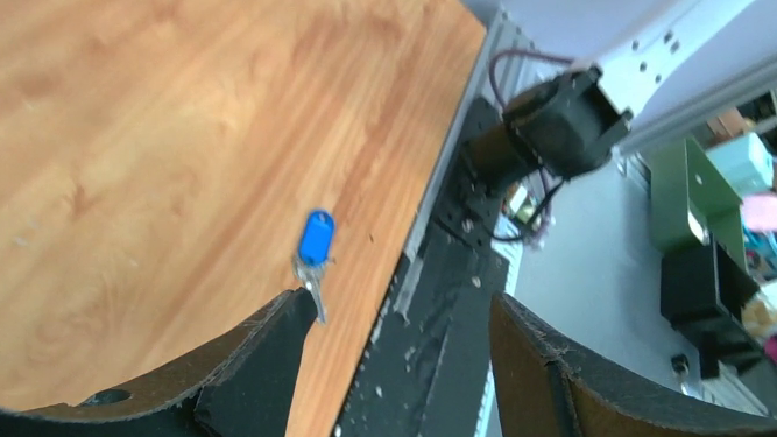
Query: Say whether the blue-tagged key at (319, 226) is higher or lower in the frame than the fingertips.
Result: higher
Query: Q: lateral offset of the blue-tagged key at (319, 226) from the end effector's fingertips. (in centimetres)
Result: left 5.9
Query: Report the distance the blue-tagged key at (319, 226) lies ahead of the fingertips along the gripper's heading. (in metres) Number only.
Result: 0.166
